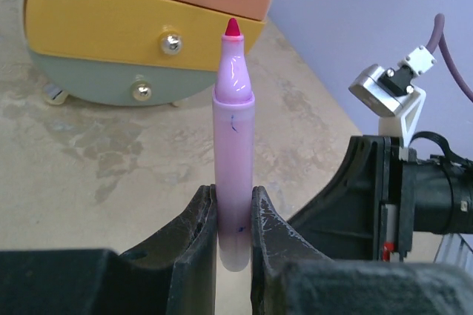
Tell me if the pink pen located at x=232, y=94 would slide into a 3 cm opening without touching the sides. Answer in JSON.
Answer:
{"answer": true}
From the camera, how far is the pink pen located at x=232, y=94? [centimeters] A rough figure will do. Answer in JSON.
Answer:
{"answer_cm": 10}
